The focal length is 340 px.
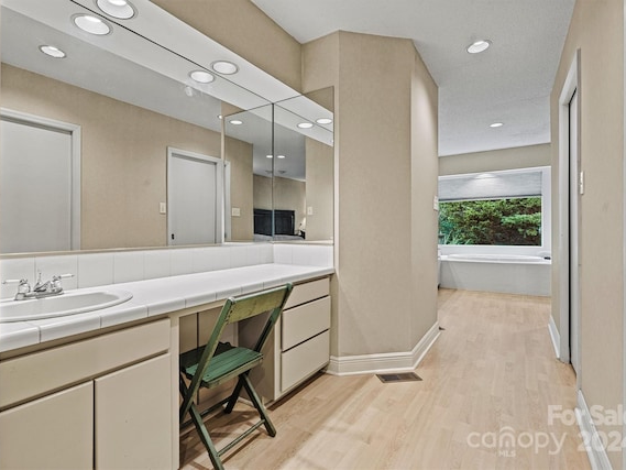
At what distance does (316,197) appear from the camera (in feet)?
9.24

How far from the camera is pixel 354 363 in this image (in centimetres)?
258

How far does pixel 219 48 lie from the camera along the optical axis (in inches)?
81.6

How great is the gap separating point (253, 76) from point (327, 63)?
0.59 m

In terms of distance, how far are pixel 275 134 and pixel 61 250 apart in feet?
6.17

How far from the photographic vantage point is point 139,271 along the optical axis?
75.2 inches

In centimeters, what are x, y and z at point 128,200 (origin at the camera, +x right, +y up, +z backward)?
(-103, 19, -188)

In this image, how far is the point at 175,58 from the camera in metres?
2.08

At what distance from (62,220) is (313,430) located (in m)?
1.65

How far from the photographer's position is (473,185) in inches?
258

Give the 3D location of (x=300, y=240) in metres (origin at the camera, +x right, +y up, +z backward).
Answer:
(-0.11, -0.05, -2.93)

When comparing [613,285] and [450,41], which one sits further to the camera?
[450,41]

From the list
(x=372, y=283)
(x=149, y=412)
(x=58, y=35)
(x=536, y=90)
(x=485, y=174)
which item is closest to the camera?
(x=149, y=412)

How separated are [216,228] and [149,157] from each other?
66 cm

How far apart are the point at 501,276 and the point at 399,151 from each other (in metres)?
4.00

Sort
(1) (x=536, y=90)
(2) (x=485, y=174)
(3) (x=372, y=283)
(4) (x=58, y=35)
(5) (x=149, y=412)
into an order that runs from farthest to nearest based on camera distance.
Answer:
(2) (x=485, y=174) → (1) (x=536, y=90) → (3) (x=372, y=283) → (4) (x=58, y=35) → (5) (x=149, y=412)

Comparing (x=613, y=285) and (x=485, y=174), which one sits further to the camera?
(x=485, y=174)

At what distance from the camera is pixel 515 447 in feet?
5.60

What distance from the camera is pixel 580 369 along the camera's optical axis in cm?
206

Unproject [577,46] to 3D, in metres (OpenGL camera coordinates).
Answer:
(1.62, 1.16, -2.12)

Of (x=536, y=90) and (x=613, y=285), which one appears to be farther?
(x=536, y=90)

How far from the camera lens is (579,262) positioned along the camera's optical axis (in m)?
2.16

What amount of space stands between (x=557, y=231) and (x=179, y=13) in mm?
3422
